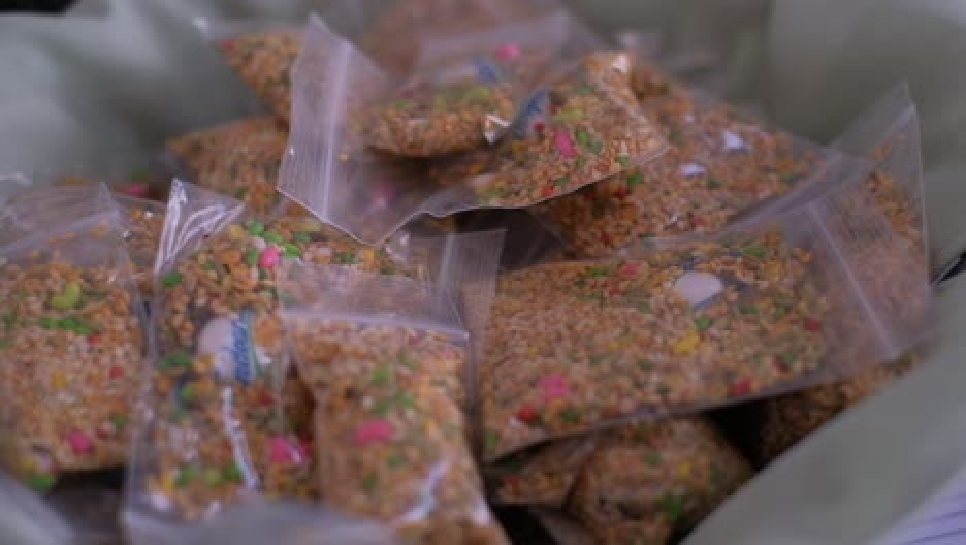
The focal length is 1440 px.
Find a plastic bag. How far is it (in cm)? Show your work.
Position in the image: (696, 321)
Edges: (477, 378), (911, 267)
Apparent size = sqrt((911 - 477)^2 + (378 - 267)^2) = 448 px
Actual size ≈ 9.8 cm
Distance from the camera = focal length * actual size / apparent size = 1440 * 9.8 / 448 = 31.5 cm
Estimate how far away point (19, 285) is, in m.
0.324
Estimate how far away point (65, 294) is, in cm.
32.1
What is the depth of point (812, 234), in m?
0.333
